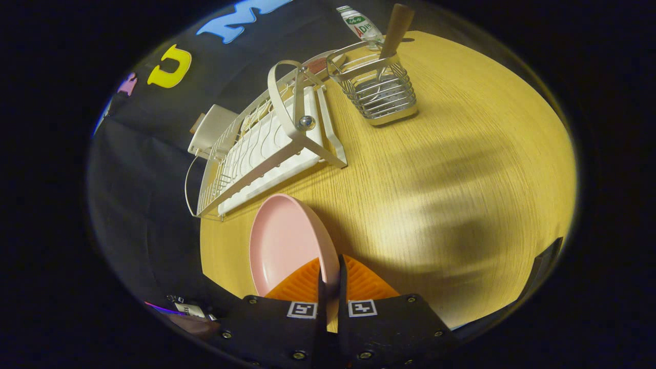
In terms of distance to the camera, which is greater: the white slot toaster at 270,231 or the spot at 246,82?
This photo doesn't show any white slot toaster.
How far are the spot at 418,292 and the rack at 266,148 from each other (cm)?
36.8 centimeters.
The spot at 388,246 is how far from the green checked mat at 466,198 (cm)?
I don't see any green checked mat in this image.
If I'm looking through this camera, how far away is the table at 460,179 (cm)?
11.9 centimeters.
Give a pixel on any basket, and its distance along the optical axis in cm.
381,95, 15.3 centimeters
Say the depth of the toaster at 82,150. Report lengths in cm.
I don't see a toaster.
